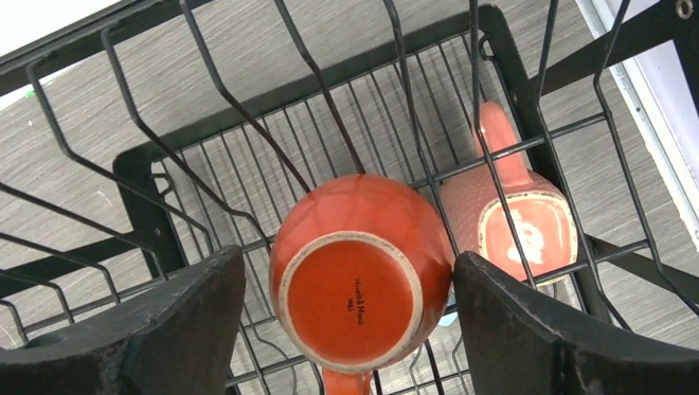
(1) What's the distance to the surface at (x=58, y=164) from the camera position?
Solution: 39.4 cm.
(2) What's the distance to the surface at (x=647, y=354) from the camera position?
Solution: 6.2 cm.
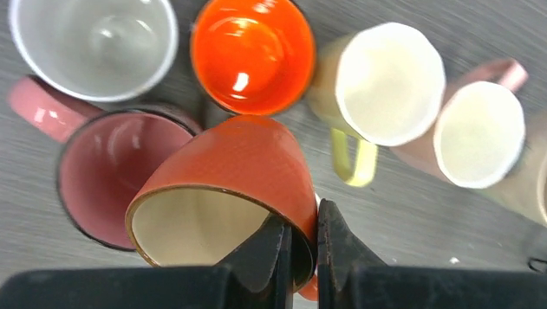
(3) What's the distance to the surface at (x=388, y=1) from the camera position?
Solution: 35.6 cm.
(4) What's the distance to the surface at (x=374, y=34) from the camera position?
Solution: 24.2 cm.
